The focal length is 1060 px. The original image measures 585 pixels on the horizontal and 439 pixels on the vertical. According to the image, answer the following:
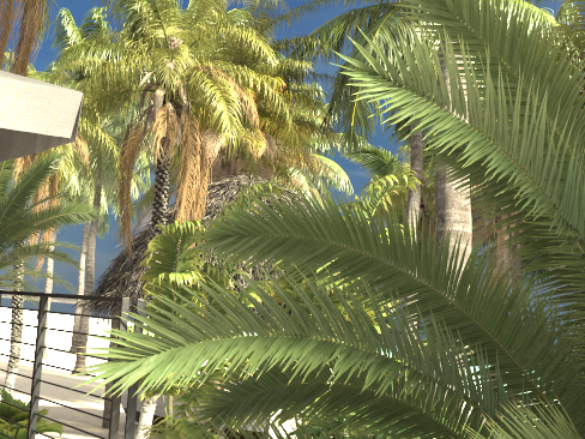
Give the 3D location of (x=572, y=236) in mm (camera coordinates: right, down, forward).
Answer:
(977, 61, 3887)

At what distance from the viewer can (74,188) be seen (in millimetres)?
58968

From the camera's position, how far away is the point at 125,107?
22360 millimetres

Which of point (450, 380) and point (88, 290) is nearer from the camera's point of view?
point (450, 380)

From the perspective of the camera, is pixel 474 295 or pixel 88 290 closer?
pixel 474 295

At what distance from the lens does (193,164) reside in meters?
20.9

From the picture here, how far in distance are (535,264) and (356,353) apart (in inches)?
68.8

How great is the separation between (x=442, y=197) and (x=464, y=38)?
7036 mm

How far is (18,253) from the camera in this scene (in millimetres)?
19711

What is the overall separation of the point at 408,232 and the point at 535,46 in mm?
974

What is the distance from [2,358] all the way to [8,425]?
3840 cm

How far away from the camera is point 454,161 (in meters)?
6.00

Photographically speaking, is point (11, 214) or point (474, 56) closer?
point (474, 56)

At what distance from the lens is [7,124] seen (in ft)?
14.3

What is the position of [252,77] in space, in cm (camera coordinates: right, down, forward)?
(-83, -290, 2178)

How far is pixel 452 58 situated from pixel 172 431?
9710 millimetres

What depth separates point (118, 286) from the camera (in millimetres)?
22892

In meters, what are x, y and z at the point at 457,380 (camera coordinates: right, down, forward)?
(0.61, 0.61, 4.09)

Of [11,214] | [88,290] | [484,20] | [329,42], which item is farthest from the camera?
[88,290]

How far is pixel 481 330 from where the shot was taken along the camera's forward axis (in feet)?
15.7

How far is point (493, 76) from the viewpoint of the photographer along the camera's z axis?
15.3 ft

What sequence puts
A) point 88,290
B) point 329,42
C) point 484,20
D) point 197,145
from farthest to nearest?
point 88,290
point 329,42
point 197,145
point 484,20

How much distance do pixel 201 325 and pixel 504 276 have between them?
5.40 feet
